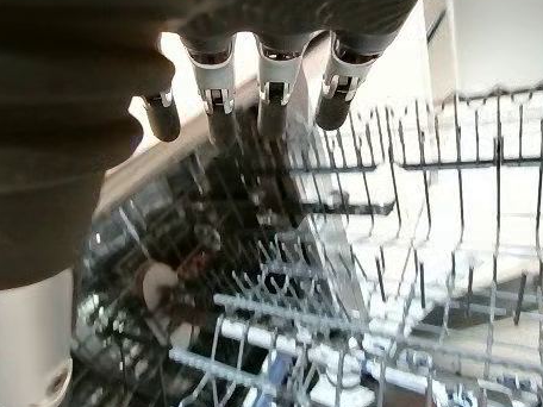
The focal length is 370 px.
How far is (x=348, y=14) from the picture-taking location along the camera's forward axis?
0.08 metres

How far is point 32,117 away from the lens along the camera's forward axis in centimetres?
5.3

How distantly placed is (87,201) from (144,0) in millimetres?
38

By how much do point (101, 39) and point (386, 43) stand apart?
0.276 ft

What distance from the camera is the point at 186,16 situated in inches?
2.47

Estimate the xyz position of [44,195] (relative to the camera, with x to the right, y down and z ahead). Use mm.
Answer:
(-40, -1, 63)

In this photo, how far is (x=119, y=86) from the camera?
0.197ft

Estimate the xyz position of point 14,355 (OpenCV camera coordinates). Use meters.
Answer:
(-0.063, 0.037, 0.083)

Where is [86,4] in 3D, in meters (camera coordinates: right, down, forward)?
(-0.024, -0.026, 0.048)

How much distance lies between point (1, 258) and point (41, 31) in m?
0.04

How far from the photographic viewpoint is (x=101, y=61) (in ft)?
0.18

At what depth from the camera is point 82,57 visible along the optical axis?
0.05 m

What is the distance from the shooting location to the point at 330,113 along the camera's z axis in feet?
0.55

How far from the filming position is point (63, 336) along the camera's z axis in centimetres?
9.7

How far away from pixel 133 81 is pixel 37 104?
16 millimetres

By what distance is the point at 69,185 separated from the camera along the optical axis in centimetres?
6.4
